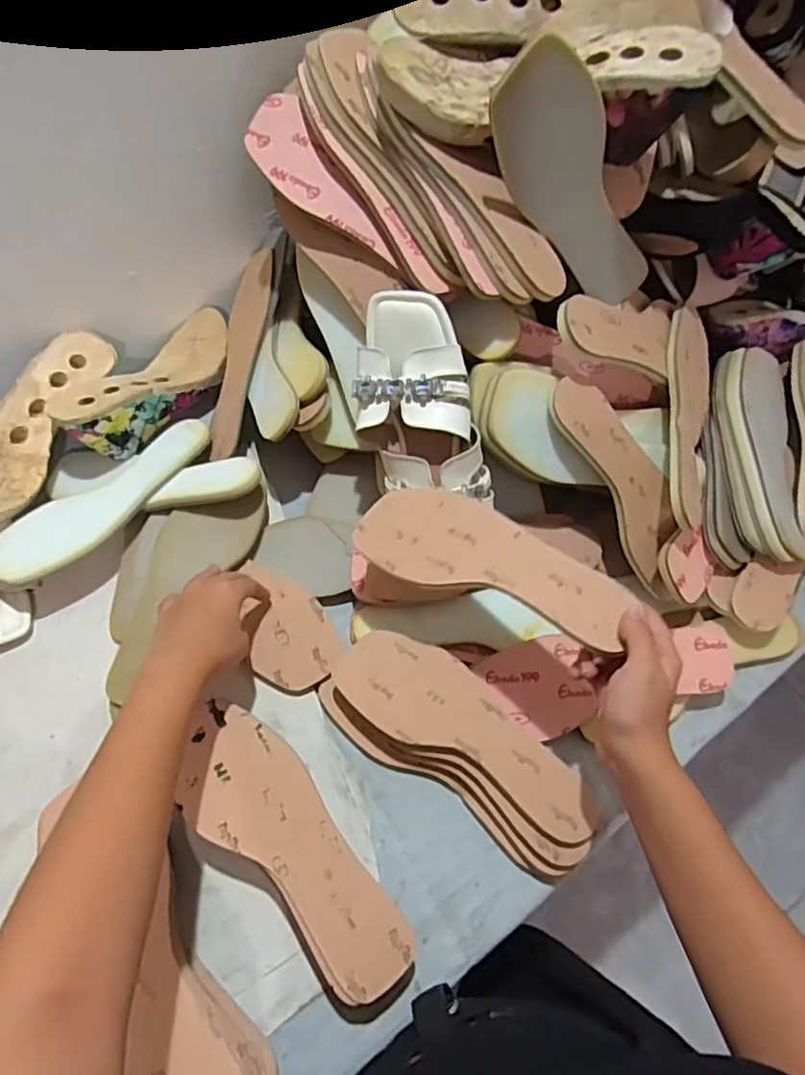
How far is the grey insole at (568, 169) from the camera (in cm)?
50.9
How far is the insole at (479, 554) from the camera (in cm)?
48.5
